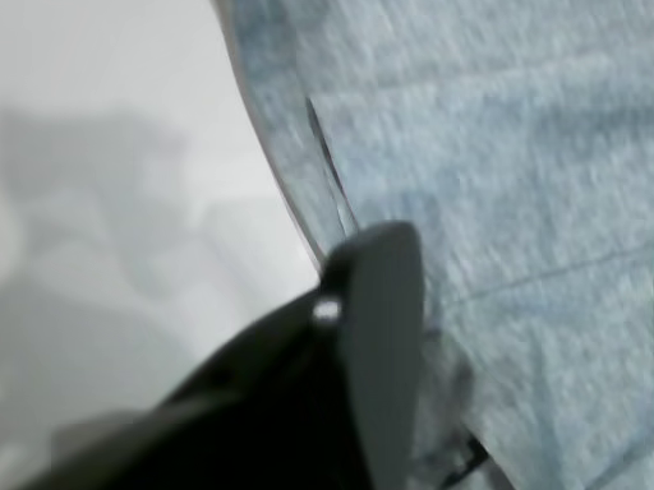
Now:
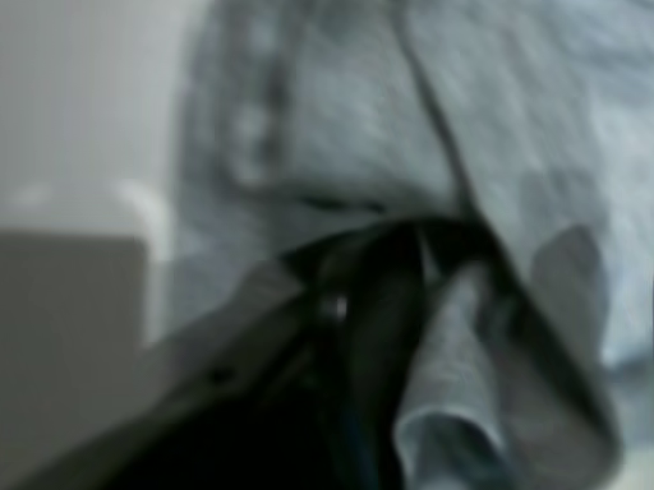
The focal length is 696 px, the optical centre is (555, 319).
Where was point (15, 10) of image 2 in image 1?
hidden
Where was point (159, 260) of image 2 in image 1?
out of view
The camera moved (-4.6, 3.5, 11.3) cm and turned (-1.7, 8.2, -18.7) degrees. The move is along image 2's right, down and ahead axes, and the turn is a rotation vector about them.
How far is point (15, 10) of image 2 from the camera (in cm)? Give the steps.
Match in image 1: hidden, so can't triangulate
Depth by eye ≈ 10.2 cm
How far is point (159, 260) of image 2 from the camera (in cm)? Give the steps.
Match in image 1: out of view, so can't triangulate
Depth by eye ≈ 11.6 cm
